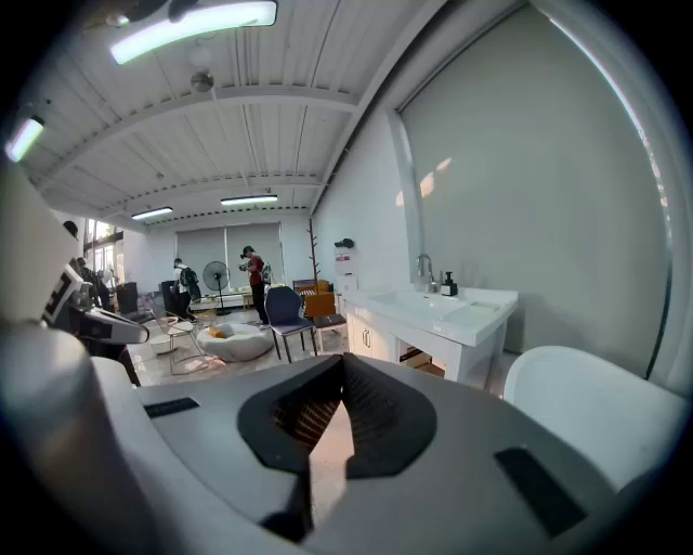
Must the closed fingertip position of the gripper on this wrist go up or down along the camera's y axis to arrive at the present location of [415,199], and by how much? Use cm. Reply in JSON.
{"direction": "up", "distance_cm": 68.3}

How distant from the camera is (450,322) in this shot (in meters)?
0.468

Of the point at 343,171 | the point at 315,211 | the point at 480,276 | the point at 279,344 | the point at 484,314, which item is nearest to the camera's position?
the point at 484,314

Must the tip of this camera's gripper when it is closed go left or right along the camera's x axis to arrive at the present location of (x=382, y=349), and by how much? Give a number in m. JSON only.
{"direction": "right", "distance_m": 0.211}

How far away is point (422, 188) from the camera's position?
1.217m

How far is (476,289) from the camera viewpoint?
2.482 ft

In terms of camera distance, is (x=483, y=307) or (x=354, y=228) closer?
(x=483, y=307)

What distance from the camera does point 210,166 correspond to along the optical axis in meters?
2.098

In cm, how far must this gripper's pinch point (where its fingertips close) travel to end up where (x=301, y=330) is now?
162.3

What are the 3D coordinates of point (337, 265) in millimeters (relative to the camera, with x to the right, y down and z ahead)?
(-129, -112, 2290)

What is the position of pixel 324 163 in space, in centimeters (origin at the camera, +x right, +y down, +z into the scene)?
(-42.0, -208.5, 274.6)

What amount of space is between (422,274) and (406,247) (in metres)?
0.270

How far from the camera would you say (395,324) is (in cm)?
73.4

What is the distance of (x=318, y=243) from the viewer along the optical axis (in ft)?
14.814

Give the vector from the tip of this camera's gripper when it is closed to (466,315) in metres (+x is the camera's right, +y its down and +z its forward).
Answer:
(0.484, 0.119, 0.448)

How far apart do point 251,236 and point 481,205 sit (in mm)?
4913

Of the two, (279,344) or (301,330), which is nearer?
(301,330)

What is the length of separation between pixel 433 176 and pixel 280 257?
13.842 feet

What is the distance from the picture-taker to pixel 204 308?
11.772 feet

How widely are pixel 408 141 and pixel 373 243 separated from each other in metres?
1.106

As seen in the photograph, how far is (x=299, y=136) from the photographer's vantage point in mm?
1939

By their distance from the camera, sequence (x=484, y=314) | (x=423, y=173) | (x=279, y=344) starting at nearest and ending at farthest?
(x=484, y=314)
(x=423, y=173)
(x=279, y=344)

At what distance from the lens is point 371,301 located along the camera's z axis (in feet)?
2.954

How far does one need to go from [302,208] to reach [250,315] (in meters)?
3.277

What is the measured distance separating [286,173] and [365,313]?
3285mm

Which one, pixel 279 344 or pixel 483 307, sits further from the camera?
pixel 279 344

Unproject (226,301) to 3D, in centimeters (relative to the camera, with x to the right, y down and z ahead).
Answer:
(-328.4, 79.7, 386.7)
